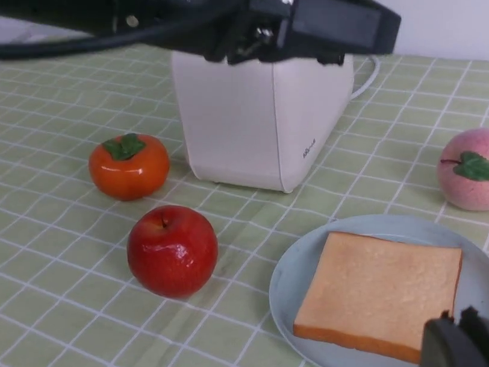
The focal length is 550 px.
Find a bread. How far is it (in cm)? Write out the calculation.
Location: (385, 282)
Opposite edges: (313, 278), (453, 309)
Size in the image = √((453 − 313)² + (309 − 278)²) = 143 px
Real size ≈ 10.8 cm
Distance from the camera = focal length × real size / size in the image = 550 × 10.8 / 143 = 41.5 cm
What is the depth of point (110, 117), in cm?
80.9
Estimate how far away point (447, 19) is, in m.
0.765
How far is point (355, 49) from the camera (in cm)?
29.3
